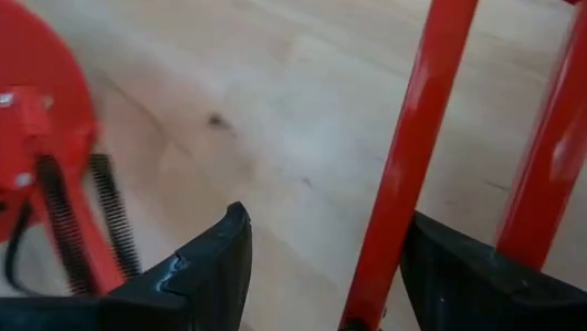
From where this photo was taken, how far away is pixel [526, 96]? 12.7 cm
Out of pixel [48, 9] and pixel [469, 79], which is closer in? pixel [469, 79]
distance from pixel [48, 9] to pixel [398, 280]? 38.7 cm
Please identify which of pixel [398, 280] and pixel [356, 81] is nearest the camera. pixel [398, 280]
I need to know which is nearer the camera, pixel [483, 200] or pixel [111, 81]. pixel [483, 200]
What distance is there between pixel [483, 200] and pixel [111, 81]? 25.5 cm
